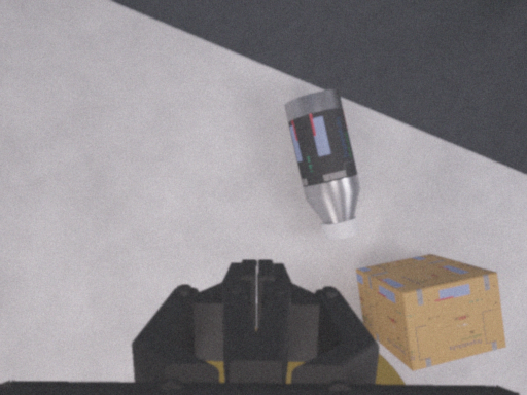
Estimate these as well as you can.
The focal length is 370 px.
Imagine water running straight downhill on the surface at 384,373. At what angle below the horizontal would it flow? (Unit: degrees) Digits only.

29

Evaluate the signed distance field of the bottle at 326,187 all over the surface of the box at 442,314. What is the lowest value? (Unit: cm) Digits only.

4

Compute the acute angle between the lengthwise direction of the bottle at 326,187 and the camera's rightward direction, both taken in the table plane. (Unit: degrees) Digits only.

76

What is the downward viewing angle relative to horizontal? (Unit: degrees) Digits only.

80

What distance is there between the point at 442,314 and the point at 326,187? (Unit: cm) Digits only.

13

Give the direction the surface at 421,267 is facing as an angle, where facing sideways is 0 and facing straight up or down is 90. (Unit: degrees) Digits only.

0

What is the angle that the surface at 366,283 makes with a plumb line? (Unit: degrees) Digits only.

0

